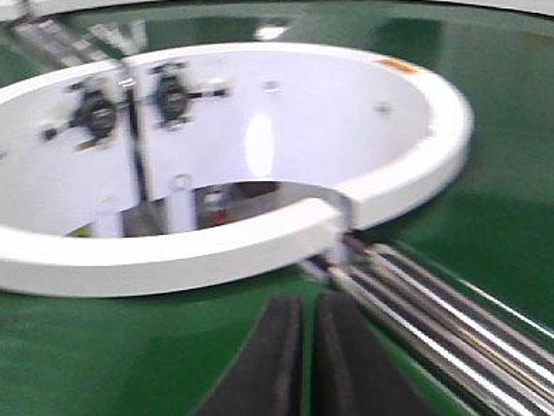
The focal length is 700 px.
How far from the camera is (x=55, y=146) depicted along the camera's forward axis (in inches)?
38.59

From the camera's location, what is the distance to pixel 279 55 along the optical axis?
1069 millimetres

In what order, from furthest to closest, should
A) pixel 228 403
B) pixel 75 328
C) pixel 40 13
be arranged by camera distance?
pixel 40 13, pixel 75 328, pixel 228 403

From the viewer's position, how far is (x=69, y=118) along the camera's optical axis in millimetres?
989

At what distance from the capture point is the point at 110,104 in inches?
39.76

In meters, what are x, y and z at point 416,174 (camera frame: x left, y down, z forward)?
(-0.136, -0.032, 0.675)

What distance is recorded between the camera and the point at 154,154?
3.638 feet

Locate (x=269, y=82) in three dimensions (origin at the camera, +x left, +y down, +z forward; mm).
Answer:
(12, -197, 1089)

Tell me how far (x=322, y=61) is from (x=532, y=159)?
1.235 feet

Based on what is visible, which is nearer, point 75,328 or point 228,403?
point 228,403

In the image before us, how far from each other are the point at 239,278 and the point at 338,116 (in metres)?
0.52

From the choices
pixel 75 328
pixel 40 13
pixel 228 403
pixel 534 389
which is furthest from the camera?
pixel 40 13

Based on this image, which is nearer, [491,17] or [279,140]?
[279,140]

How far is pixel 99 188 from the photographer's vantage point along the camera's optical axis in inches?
41.98

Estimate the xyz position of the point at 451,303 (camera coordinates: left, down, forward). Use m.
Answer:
(-0.142, 0.078, 0.568)

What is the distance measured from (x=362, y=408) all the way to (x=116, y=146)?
99.3 cm

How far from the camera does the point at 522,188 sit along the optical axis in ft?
2.39

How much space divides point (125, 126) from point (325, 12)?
58.2 cm

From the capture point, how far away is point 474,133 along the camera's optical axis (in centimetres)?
86.2

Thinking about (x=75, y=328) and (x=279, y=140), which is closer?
(x=75, y=328)

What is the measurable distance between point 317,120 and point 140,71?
0.28 m

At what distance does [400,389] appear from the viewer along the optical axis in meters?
0.09

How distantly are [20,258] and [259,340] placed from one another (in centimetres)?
51.9
